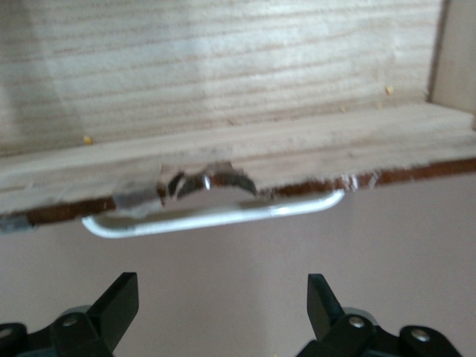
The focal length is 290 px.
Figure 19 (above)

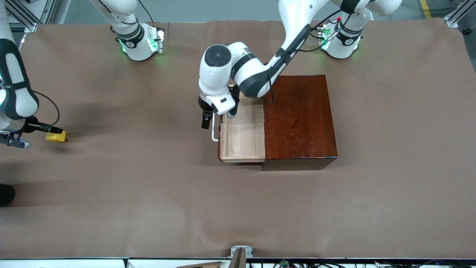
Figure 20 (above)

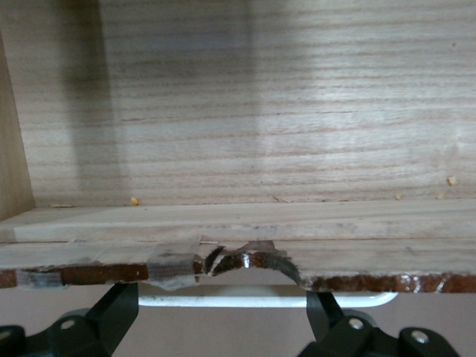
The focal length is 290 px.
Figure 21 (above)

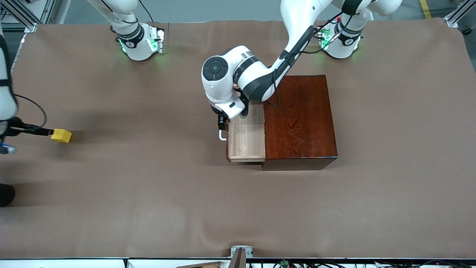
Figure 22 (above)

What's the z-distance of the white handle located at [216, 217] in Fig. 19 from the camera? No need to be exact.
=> 261 mm
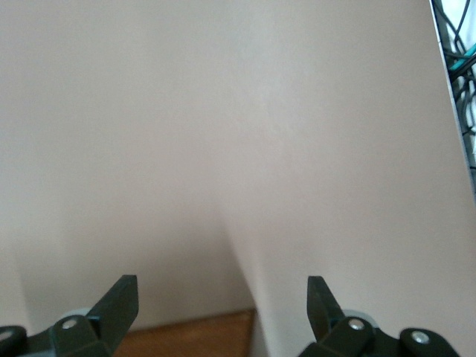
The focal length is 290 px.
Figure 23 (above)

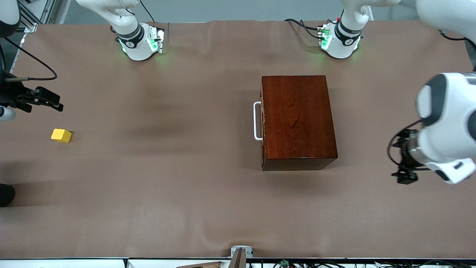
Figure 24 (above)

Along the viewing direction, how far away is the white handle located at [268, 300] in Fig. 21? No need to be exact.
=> 177 mm
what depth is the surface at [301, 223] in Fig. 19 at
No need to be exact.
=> 346 mm
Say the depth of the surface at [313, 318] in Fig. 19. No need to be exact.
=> 139 mm
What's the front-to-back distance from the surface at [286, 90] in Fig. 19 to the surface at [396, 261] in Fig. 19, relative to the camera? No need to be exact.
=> 151 mm
